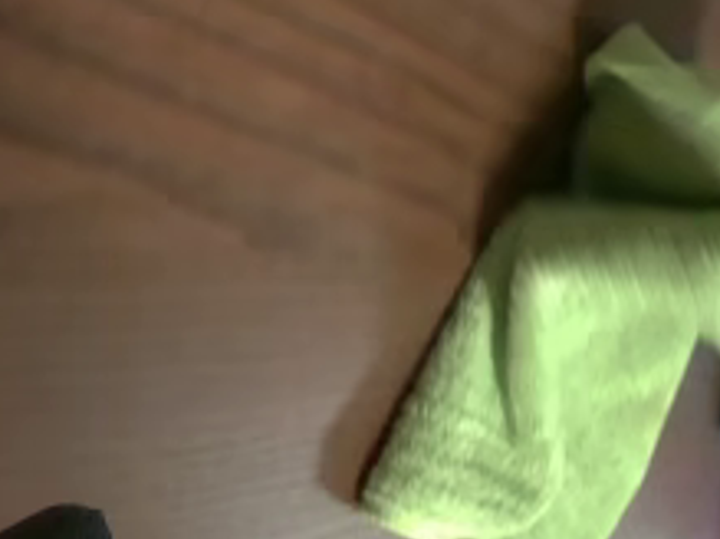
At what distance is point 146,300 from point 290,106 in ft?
0.162

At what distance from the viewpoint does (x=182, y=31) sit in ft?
0.677

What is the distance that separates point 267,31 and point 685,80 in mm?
136

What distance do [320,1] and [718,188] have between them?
0.432 feet

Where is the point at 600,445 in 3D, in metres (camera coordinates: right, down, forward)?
(0.088, 0.064, 0.386)

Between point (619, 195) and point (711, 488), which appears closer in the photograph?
point (619, 195)

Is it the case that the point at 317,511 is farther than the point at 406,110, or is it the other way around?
the point at 317,511

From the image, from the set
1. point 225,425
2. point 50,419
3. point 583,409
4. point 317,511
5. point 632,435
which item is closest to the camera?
point 50,419

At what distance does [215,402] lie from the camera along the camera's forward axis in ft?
0.826

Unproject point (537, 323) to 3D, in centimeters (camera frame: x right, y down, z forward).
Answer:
(5.2, 1.6, 31.0)

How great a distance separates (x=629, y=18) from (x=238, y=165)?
0.165 metres

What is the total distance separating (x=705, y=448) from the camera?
1.858ft

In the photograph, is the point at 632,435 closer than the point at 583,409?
No

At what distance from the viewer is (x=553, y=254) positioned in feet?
0.992

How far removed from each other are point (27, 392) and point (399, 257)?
104 millimetres

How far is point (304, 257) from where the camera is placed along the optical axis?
10.13 inches

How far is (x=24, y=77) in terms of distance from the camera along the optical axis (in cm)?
18.7

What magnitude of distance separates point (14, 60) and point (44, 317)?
48mm

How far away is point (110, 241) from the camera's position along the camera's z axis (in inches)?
8.38

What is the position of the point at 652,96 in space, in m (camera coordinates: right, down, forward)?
(0.084, -0.050, 0.297)

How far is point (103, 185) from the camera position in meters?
0.208

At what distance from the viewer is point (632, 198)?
1.034ft

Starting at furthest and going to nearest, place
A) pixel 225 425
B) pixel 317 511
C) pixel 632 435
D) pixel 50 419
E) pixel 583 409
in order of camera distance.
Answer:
pixel 632 435 > pixel 583 409 > pixel 317 511 > pixel 225 425 > pixel 50 419
